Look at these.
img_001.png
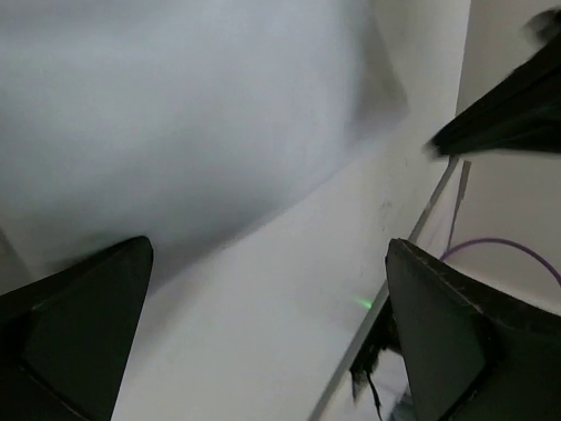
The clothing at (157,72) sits fifteen centimetres from the camera.
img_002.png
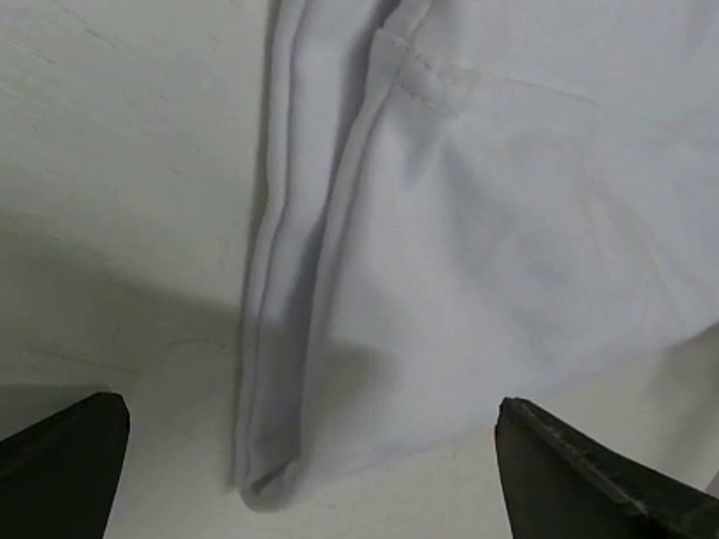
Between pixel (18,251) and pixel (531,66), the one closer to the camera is pixel (18,251).
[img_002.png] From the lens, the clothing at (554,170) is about twenty centimetres away.
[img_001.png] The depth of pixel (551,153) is nineteen centimetres.
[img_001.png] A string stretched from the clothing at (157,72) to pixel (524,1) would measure fifty-two centimetres.
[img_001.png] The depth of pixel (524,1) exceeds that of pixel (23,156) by thirty-eight centimetres.
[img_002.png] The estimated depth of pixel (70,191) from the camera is twelve centimetres.
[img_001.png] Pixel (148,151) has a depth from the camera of sixteen centimetres.
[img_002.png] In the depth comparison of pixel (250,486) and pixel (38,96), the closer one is pixel (38,96).
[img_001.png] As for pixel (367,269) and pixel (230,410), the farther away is pixel (367,269).
